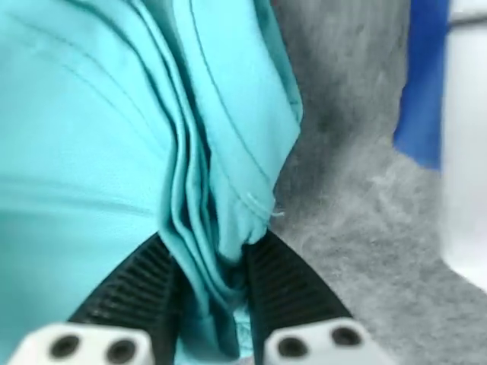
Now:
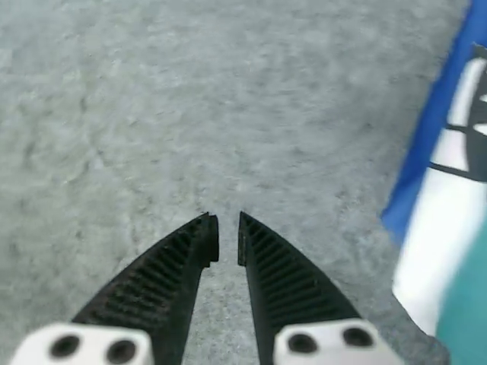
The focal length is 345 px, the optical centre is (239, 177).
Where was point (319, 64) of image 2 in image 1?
out of view
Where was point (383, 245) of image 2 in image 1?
[414, 175]
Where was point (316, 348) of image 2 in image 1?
on the gripper
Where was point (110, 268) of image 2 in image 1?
hidden
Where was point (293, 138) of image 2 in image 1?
hidden
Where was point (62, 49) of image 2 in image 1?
out of view
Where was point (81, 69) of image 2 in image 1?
out of view
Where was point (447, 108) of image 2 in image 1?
out of view
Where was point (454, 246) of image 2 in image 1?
out of view
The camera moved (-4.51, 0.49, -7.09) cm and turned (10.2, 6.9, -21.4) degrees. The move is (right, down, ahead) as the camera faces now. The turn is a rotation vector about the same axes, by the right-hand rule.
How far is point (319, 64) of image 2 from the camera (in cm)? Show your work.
Same point in image 1: out of view, so can't triangulate
Depth by eye ≈ 20.0 cm
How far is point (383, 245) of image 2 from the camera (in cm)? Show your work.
Same point in image 1: (414, 175)
Lens distortion: small
Corrected for the turn = (414, 175) rotated by (-10.2, -6.9, 21.4) degrees = (348, 290)
Parallax in y = 290 - 245 = 45 px
Pixels from centre = 290 - 177 = 113 px
Depth = (focal length · move down - pixels from centre · move ahead) / parallax = (345 · 0.49 - 113 · (-7.09)) / 45 = (169.05 - (-801.17)) / 45 = 970.22 / 45 = 21.6 cm
